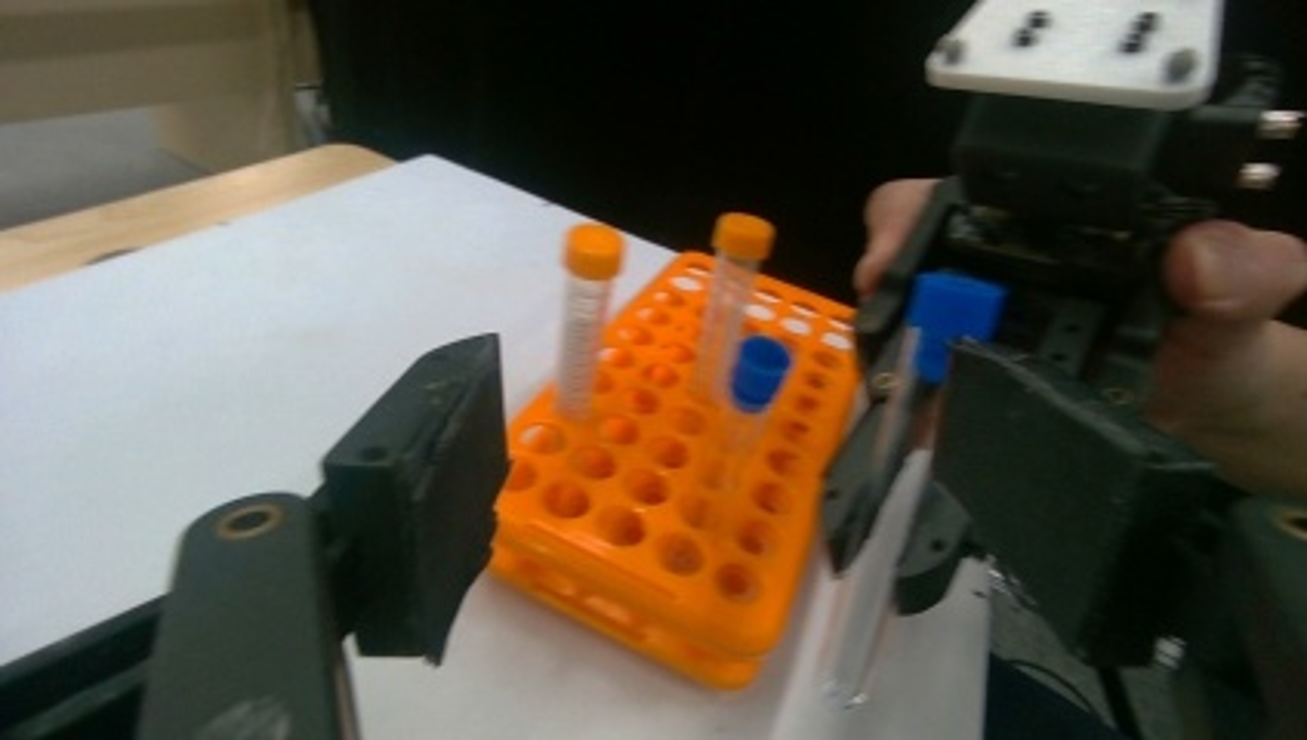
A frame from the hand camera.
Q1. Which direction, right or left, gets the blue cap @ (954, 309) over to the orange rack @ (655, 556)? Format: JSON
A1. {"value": "left"}

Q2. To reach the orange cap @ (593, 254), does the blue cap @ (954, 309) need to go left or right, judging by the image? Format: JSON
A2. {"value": "left"}

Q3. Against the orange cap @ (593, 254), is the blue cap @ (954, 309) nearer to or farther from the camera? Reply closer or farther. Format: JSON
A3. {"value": "closer"}

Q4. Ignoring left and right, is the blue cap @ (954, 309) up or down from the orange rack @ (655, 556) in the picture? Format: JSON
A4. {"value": "up"}

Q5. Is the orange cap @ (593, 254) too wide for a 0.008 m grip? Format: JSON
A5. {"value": true}

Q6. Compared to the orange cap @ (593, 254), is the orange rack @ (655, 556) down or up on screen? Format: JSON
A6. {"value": "down"}

